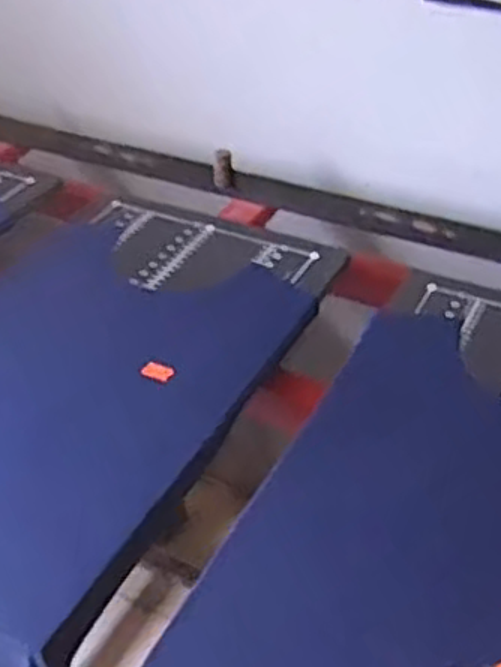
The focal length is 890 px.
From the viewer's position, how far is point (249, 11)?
1.254 metres

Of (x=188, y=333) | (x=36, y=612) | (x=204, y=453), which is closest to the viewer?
(x=36, y=612)

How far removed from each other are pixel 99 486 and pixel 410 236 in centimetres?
53.7

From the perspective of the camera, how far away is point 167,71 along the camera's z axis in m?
1.458

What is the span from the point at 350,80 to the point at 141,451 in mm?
630

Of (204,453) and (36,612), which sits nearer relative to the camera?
(36,612)

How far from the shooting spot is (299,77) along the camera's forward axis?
131.8cm

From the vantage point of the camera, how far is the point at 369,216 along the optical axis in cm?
123.2

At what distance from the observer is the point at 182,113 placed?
152.9cm

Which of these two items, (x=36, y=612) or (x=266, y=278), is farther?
(x=266, y=278)

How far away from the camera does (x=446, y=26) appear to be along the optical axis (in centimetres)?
111.2

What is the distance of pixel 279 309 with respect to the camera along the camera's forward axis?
1.113 m

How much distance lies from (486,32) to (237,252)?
0.440 meters

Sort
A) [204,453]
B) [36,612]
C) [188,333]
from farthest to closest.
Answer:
1. [188,333]
2. [204,453]
3. [36,612]

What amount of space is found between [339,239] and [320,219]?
0.042 meters

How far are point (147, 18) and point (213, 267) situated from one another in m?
0.475

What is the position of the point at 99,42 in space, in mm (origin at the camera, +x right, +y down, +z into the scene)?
(-257, -495, 1490)

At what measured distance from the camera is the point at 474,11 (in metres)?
1.069

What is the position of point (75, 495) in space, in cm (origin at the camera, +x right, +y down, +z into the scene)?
(-17.5, 16.1, 96.2)

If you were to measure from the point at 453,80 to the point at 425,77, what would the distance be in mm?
41

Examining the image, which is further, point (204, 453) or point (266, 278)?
point (266, 278)

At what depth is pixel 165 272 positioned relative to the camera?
3.871 ft

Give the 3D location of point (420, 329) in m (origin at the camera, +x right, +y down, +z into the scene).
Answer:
(0.209, -0.006, 1.087)
